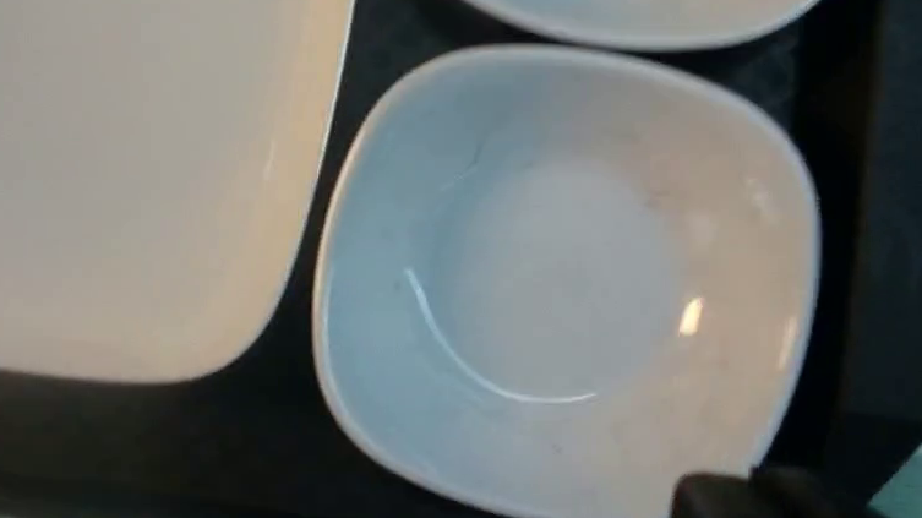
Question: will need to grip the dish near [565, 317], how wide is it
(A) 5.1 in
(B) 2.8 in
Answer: (A)

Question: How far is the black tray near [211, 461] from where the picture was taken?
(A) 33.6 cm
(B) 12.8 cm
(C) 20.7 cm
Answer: (A)

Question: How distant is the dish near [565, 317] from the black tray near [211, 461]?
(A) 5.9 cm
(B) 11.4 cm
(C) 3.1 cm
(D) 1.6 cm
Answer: (B)

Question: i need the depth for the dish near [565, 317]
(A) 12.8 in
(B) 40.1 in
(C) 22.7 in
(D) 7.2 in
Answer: (A)

